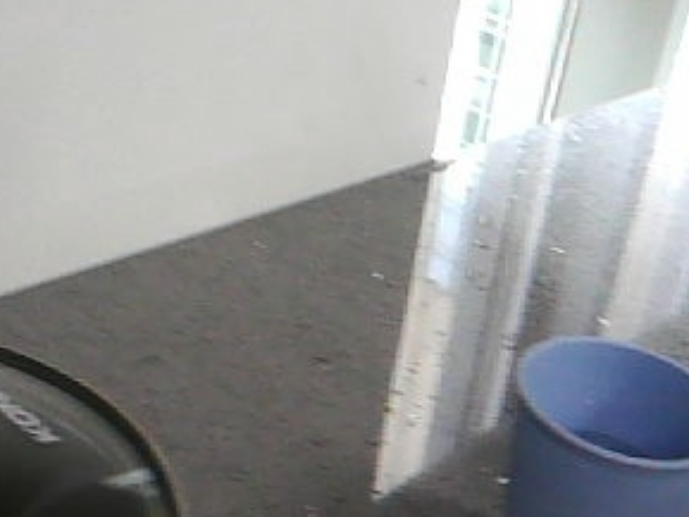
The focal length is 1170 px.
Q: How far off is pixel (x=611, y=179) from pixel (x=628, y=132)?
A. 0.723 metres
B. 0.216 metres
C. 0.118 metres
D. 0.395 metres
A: C. 0.118 metres
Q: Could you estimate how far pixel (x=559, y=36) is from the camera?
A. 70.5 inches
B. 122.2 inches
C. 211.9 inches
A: A. 70.5 inches
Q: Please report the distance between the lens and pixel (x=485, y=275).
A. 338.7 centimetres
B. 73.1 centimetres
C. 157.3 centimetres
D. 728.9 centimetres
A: B. 73.1 centimetres
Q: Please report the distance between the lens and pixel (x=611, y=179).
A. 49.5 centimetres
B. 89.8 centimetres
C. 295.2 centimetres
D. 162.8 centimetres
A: B. 89.8 centimetres
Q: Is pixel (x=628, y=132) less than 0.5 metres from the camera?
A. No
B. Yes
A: A. No
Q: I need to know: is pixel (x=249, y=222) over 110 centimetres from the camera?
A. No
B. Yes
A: A. No
